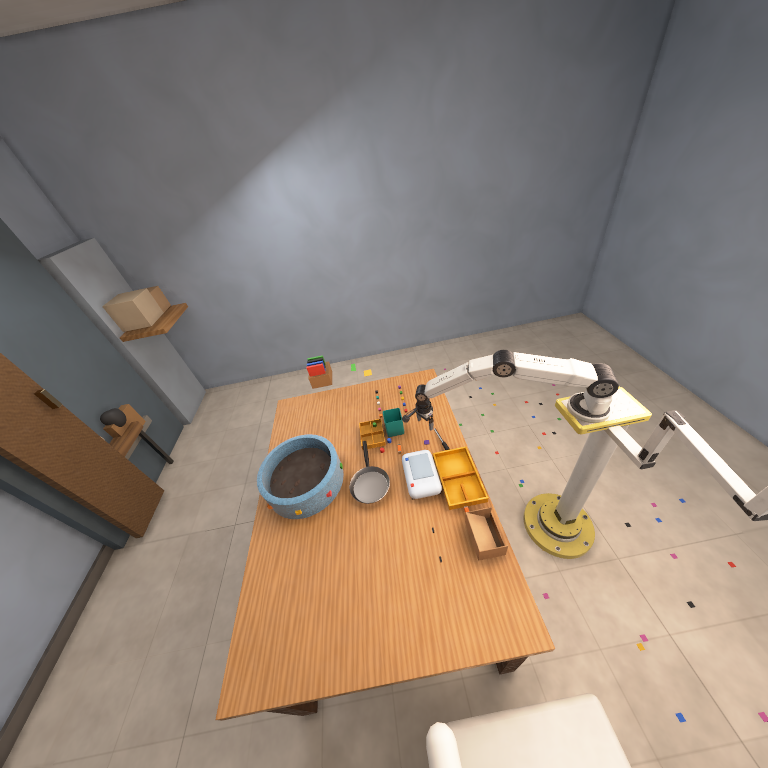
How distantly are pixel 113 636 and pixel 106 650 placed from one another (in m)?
0.060

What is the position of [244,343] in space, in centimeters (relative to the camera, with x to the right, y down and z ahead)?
(-141.5, -41.1, 308.1)

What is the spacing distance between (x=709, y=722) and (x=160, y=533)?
9.845 ft

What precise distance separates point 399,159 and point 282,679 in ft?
9.685

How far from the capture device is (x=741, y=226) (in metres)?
1.850

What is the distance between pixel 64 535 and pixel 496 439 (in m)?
2.862

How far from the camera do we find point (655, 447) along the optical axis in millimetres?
907

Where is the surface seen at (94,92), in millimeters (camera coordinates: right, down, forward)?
(-1781, -1793, 1867)

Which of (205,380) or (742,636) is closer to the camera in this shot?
(742,636)

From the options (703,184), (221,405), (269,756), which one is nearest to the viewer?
(269,756)

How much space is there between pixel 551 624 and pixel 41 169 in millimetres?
4115

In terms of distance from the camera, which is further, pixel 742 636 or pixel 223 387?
pixel 223 387

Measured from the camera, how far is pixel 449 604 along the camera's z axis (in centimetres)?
99.0

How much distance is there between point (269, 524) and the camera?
1.293 metres

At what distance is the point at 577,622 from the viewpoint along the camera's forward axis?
1.452 m

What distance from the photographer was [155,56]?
180.9cm

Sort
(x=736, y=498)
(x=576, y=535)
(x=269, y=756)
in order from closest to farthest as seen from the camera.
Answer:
(x=736, y=498)
(x=269, y=756)
(x=576, y=535)

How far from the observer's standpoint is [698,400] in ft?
7.508

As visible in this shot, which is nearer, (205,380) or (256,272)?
(256,272)

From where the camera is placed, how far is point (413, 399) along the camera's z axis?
172.9cm

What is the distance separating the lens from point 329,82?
6.484 feet

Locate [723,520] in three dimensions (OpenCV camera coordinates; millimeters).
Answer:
(1875, 754, 1677)

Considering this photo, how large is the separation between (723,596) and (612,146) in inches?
120.73
